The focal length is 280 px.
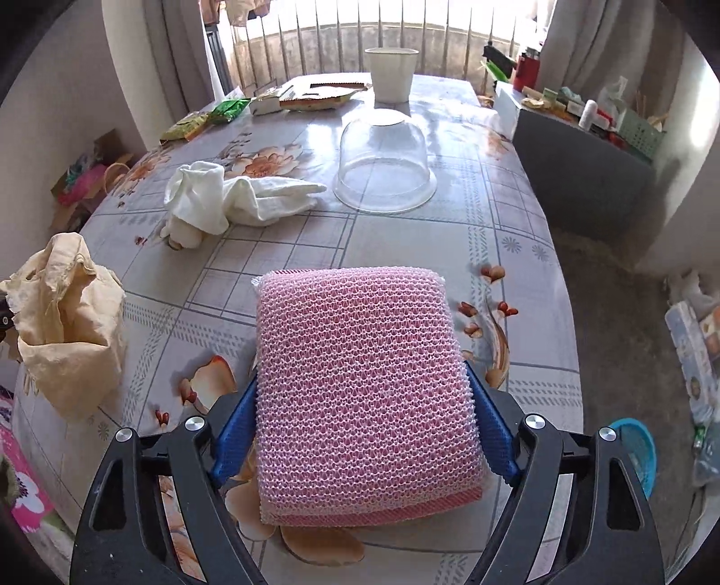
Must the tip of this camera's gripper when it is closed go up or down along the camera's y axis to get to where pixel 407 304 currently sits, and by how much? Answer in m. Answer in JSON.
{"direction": "up", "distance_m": 0.034}

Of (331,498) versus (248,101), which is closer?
(331,498)

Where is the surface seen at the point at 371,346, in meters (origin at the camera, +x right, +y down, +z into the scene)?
(0.002, 0.017, 0.097)

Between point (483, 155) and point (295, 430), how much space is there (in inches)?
11.32

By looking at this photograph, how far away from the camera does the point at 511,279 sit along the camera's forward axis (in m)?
0.160

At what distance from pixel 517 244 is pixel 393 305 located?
0.128 metres

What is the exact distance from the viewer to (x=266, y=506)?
0.073m

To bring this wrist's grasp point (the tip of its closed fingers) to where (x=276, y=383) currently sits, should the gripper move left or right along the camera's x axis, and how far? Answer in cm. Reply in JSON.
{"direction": "left", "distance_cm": 3.2}

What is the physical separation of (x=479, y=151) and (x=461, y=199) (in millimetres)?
98

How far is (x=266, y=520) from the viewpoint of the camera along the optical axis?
74mm

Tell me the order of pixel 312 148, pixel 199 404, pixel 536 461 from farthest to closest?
1. pixel 312 148
2. pixel 199 404
3. pixel 536 461

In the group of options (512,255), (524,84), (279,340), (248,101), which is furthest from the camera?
(524,84)

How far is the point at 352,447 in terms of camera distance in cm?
8.1

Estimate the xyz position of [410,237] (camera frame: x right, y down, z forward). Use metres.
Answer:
(0.030, -0.041, 0.181)

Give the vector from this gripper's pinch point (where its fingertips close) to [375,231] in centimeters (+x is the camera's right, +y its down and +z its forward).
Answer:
(0.5, -8.2, 5.6)

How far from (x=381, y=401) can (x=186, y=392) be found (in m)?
0.117

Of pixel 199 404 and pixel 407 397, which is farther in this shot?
pixel 199 404

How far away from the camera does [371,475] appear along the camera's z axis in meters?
0.077

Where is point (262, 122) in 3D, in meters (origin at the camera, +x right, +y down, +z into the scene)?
(-0.146, -0.248, 0.317)

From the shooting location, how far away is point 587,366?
1.874 feet

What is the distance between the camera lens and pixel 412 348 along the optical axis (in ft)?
0.320

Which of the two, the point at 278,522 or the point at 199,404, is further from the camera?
the point at 199,404

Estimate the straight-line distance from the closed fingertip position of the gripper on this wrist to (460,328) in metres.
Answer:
0.056

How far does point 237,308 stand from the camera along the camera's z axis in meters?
0.159

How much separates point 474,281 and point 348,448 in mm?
122

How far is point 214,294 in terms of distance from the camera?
0.165 metres

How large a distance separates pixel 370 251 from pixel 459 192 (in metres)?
0.097
